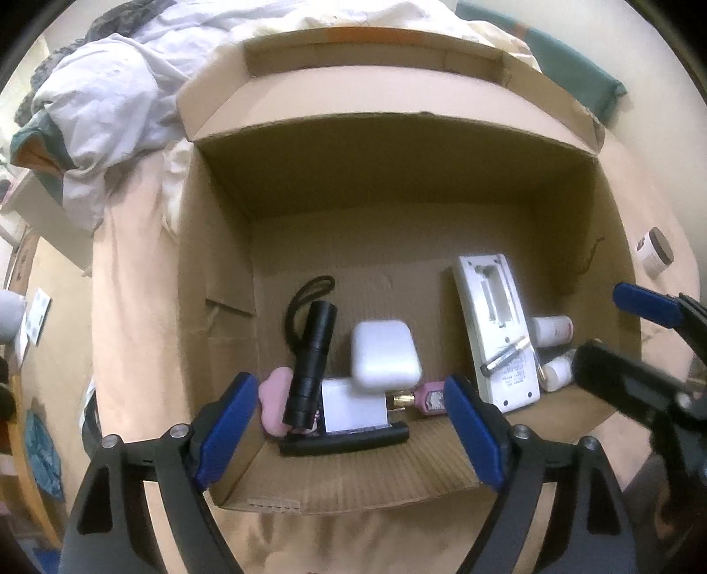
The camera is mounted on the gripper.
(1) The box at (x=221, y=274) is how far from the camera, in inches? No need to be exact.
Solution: approx. 6 in
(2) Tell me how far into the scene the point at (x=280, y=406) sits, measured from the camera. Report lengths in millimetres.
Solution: approx. 167 mm
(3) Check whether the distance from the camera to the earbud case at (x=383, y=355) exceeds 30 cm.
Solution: nope
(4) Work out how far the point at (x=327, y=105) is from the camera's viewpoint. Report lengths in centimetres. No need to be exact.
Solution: approx. 12 cm
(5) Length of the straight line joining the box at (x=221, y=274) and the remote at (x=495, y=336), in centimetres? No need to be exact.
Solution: approx. 18 cm
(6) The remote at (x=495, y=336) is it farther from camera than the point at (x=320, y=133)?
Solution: yep
